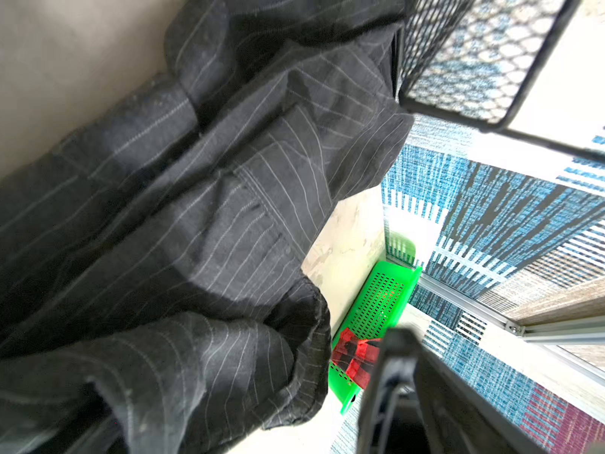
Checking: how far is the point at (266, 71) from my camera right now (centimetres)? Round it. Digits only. 11
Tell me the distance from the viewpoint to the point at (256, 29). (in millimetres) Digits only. 111
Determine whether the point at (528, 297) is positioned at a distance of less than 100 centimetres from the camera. yes
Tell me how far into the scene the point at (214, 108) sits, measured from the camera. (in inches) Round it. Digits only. 4
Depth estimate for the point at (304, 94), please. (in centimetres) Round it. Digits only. 14
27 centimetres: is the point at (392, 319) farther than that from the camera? yes
